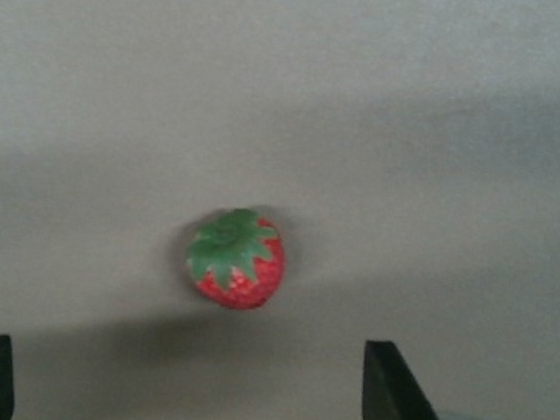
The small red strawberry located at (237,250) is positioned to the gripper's right.
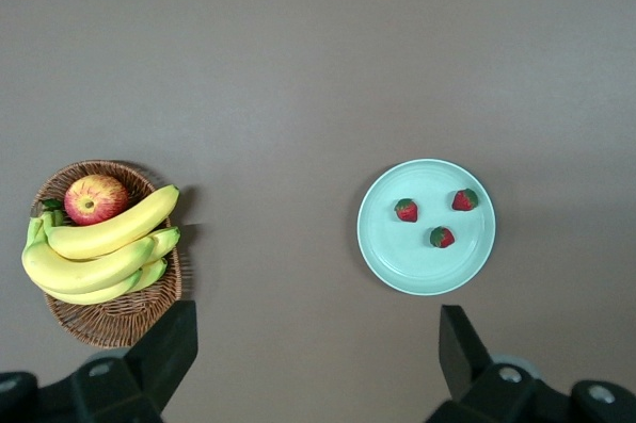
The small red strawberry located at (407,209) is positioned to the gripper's right.
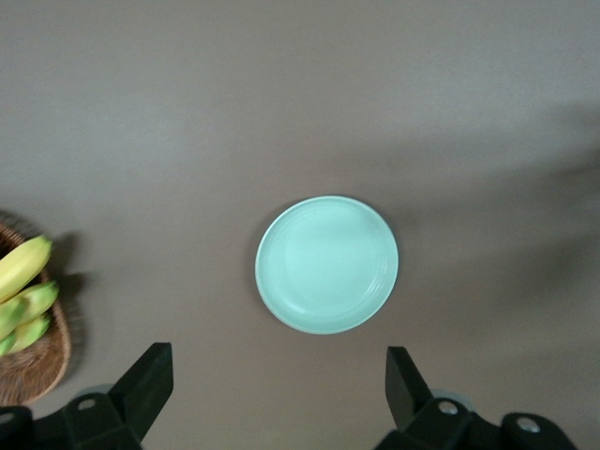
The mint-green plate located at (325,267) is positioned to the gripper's right.
